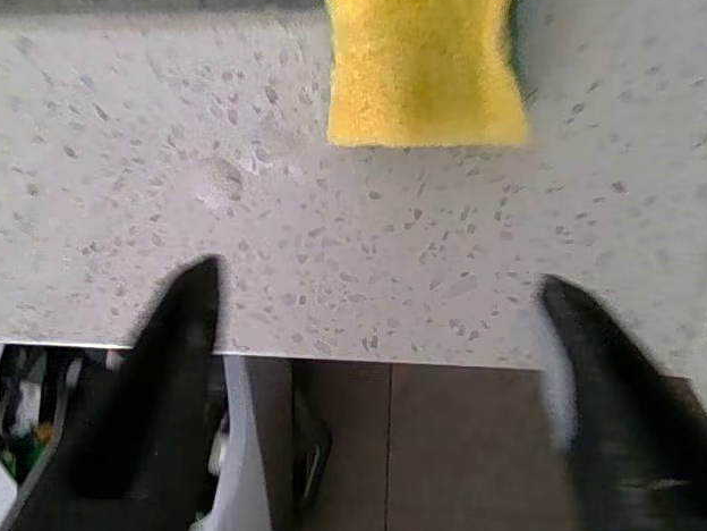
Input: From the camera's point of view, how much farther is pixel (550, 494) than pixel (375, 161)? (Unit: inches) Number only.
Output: 41.8
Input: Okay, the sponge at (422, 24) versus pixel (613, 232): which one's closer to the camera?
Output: sponge at (422, 24)
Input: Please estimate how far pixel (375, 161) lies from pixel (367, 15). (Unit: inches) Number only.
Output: 2.0
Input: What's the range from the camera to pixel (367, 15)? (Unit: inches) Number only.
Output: 6.5
